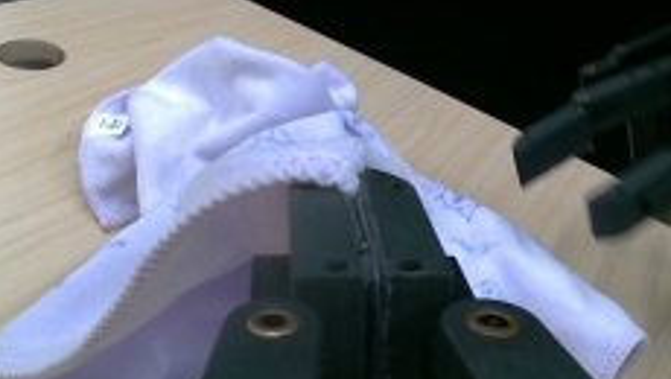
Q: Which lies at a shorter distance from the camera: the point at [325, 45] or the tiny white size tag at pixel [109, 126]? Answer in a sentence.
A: In this photo, of the point at [325, 45] and the tiny white size tag at pixel [109, 126], the one closer to the camera is the tiny white size tag at pixel [109, 126].
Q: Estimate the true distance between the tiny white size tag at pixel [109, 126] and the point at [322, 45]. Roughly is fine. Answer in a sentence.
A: The segment joining the tiny white size tag at pixel [109, 126] and the point at [322, 45] has a length of 29 cm.
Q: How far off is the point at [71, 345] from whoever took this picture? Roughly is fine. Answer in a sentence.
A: The depth at the point at [71, 345] is 13 cm.
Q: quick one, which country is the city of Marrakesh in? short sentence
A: Marrakesh is in Morocco.
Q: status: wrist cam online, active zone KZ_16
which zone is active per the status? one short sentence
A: The active zone is KZ_16.
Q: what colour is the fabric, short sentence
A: The fabric is pale lavender with some blue printed marks.
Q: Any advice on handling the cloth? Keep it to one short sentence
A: Keep a firm pinch on the hem and lift slowly so the cloth doesn't slip or snag.
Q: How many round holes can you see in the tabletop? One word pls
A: One
